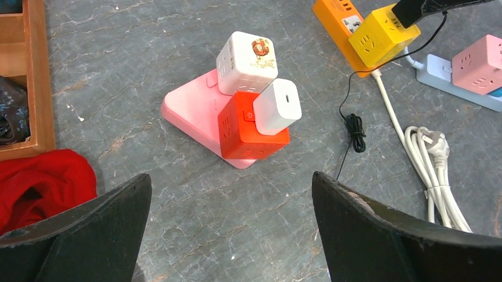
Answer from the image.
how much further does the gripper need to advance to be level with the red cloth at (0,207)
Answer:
26 mm
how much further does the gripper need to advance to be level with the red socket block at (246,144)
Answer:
100 mm
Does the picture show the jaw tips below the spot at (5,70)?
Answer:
yes
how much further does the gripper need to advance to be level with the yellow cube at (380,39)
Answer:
279 mm
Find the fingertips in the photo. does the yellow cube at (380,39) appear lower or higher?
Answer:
higher
